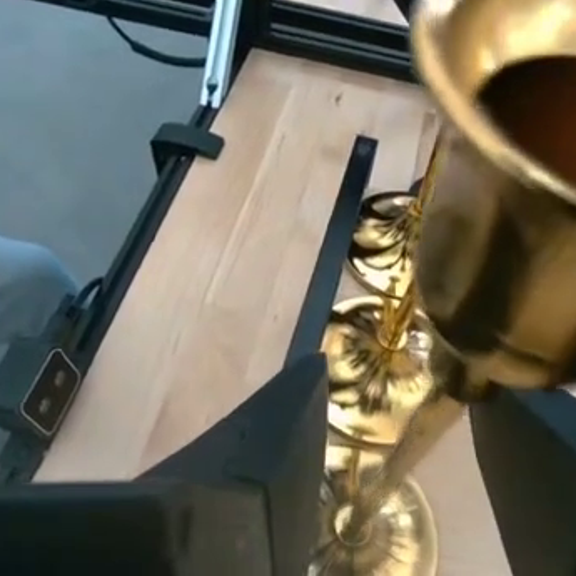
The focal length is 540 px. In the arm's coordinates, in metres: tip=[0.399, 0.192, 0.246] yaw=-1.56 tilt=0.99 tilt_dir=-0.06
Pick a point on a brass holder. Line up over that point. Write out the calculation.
Brass holder: pixel (376, 318)
Where the gripper would land: (320, 567)
Gap right in the picture: about 0.011 m
Gap up in the picture: about 0.074 m
Picture right, in the arm's axes = (cos(yaw), sin(yaw)) = (cos(-1.56), sin(-1.56)) = (0.011, -1.000)
Picture up, in the arm's axes = (-sin(yaw), cos(yaw)) = (1.000, 0.011)
Move = gap right * picture right + gap up * picture up = 0.011 * (0.011, -1.000) + 0.074 * (1.000, 0.011) = (0.074, -0.010) m
New position = tip + move = (0.399, 0.192) + (0.074, -0.010) = (0.473, 0.182) m
Length of the move = sqrt(0.074^2 + (-0.010)^2) = 0.075 m
Already lined up (within 0.02 m)? 0.075 >= 0.02, so no
